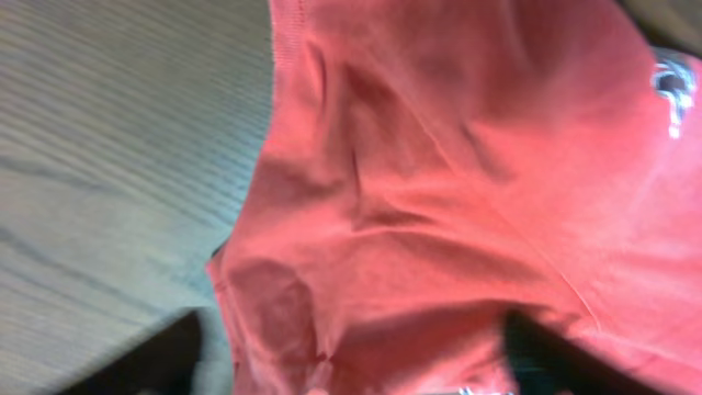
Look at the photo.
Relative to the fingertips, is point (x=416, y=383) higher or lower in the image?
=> Lower.
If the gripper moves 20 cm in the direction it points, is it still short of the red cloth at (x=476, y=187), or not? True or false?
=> False.
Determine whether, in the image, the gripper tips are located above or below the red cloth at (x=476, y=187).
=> Below.
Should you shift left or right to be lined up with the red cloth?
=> Right.
